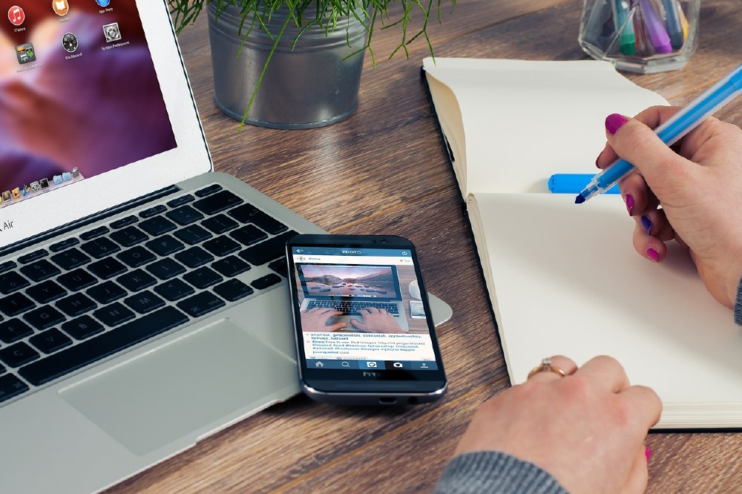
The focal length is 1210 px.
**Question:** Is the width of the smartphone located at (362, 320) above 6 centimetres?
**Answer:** yes

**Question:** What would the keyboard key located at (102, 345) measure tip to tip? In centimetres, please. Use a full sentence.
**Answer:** The overall length of the keyboard key located at (102, 345) works out to 8.8 centimetres.

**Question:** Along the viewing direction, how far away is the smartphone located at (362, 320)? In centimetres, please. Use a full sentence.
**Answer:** The smartphone located at (362, 320) appears at a camera distance of 63.6 centimetres.

